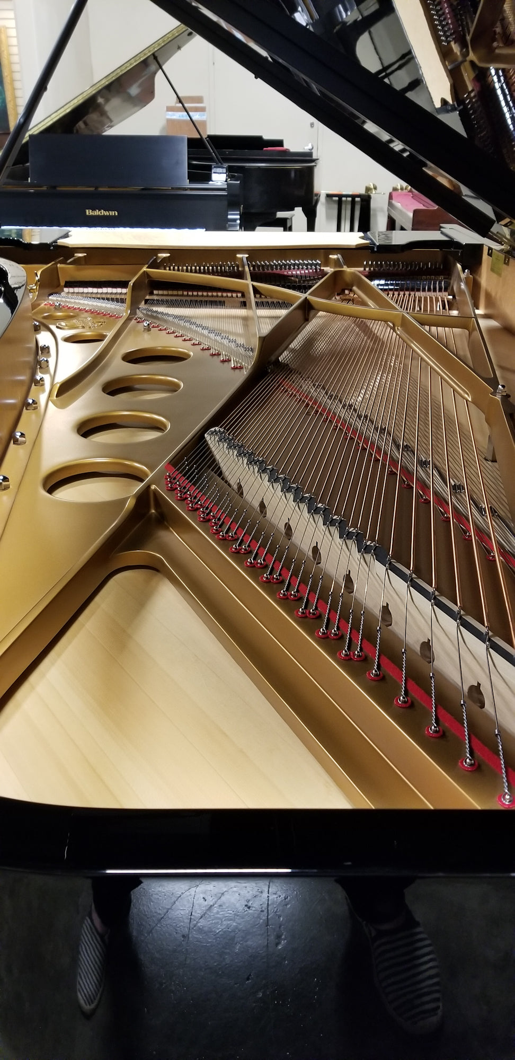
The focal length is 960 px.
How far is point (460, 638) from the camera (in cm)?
222.9
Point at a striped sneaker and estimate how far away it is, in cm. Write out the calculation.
Pixel: (407, 975)
Opposite edges: (392, 927), (425, 1033)
Apparent size = sqrt((425 - 392)^2 + (1033 - 927)^2) = 111 px
True size ≈ 21.9 cm
Depth = focal length * true size / apparent size = 960 * 21.9 / 111 = 189.4 cm
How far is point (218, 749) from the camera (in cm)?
226.8
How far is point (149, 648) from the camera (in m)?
2.501
